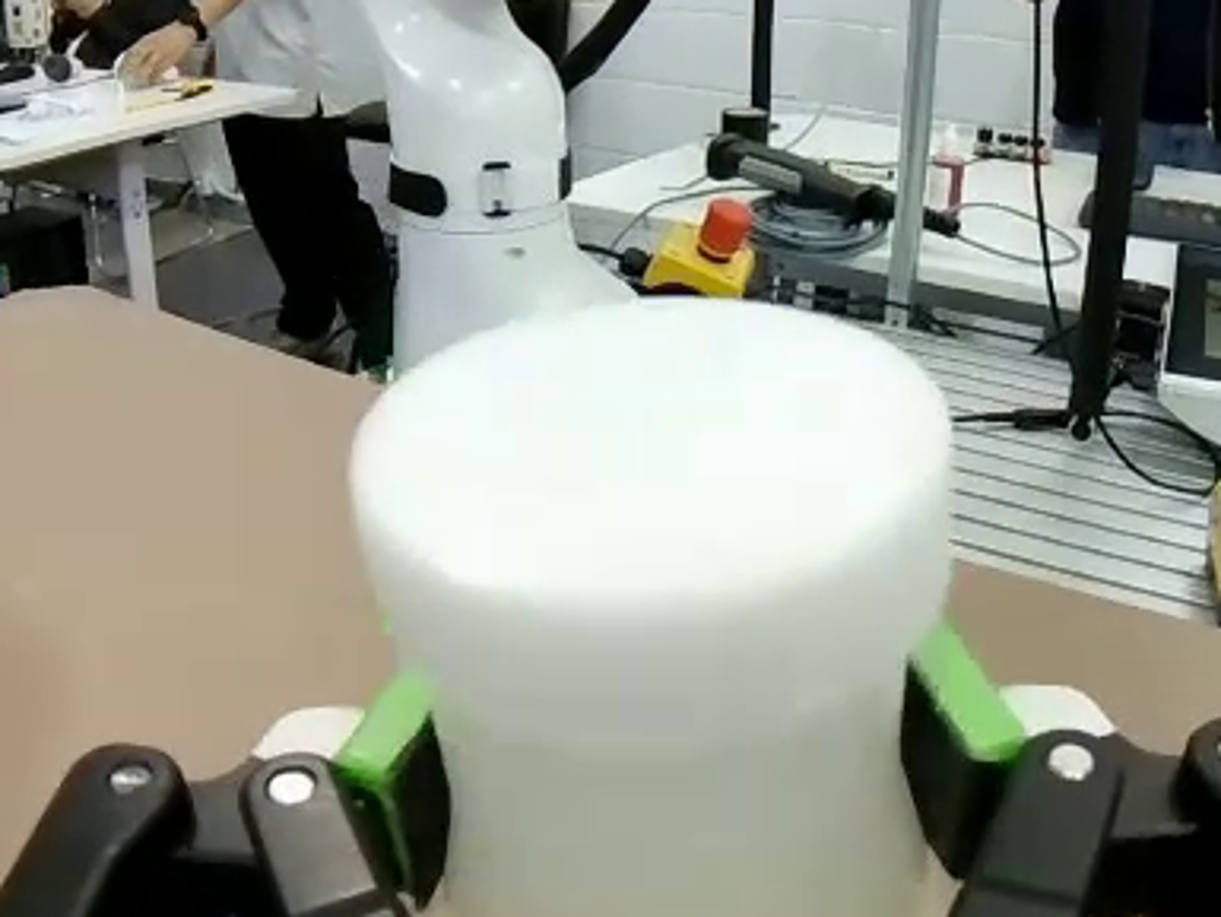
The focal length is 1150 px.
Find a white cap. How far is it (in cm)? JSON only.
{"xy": [654, 515], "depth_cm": 10.3}
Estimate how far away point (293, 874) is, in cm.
8.8
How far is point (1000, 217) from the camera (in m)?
1.131
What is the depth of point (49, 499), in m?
0.402
